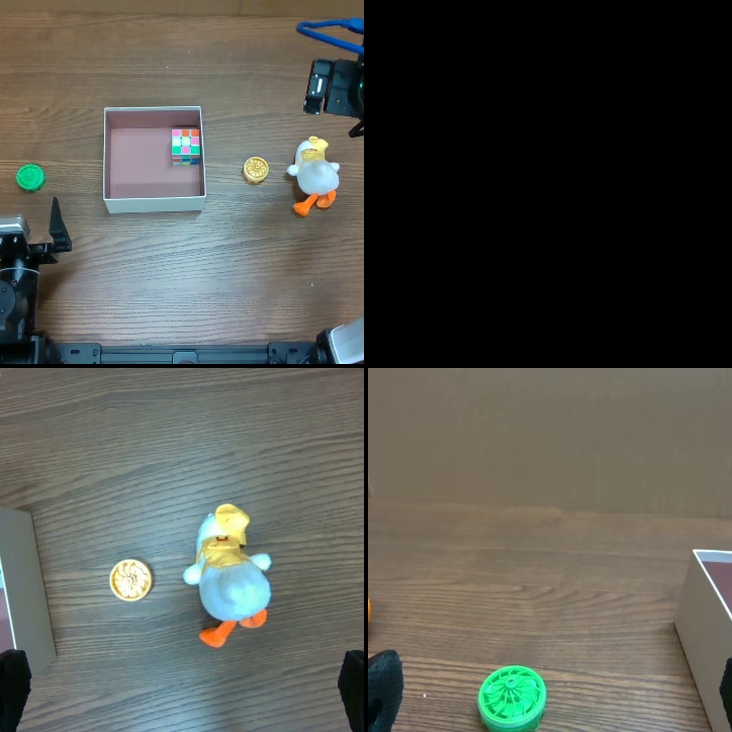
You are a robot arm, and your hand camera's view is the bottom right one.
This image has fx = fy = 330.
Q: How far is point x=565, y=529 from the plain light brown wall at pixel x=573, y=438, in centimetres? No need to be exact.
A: 15 centimetres or so.
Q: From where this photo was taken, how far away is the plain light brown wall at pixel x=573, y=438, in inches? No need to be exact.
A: It's 21 inches away.
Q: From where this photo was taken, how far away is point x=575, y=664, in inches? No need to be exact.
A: 12 inches or so.
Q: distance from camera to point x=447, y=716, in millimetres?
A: I'd estimate 255 millimetres.
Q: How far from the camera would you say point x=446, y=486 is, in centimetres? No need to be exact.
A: 62 centimetres from the camera.
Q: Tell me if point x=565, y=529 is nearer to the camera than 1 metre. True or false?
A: true
